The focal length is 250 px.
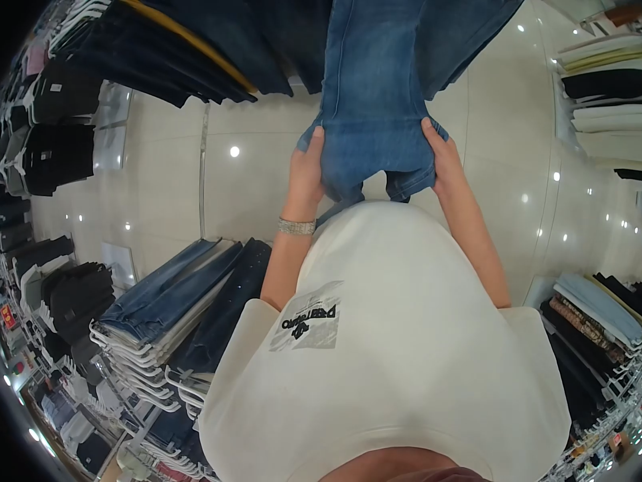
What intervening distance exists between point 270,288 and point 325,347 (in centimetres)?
22.7

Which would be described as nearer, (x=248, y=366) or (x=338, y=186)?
(x=248, y=366)

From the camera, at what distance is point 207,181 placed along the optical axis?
1.561 meters

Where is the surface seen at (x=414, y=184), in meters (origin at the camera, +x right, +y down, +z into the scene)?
(0.166, -0.100, 0.408)

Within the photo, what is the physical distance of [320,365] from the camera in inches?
8.09

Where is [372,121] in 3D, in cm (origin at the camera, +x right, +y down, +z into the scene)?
(8.4, -20.2, 37.2)

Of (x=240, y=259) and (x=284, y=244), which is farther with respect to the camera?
(x=240, y=259)

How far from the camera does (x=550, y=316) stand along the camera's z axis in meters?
1.242

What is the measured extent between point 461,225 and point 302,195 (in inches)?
10.80

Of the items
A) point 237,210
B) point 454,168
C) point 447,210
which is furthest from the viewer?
point 237,210

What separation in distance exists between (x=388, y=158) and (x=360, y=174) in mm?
52

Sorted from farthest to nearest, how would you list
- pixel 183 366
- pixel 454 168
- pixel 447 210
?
pixel 183 366 → pixel 447 210 → pixel 454 168

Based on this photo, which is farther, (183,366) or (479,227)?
(183,366)

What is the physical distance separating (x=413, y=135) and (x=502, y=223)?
150.5 cm

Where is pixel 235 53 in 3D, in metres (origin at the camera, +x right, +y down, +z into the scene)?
(-0.328, -0.668, 0.657)

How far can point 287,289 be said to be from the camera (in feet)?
1.363

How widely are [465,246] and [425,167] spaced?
0.497ft

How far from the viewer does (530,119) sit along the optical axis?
106.2 centimetres

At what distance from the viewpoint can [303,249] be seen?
43.2 cm

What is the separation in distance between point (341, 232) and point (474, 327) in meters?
0.232

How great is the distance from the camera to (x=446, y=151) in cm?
34.4

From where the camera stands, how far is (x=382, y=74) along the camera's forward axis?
499 millimetres

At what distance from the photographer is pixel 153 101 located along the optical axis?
1441 millimetres
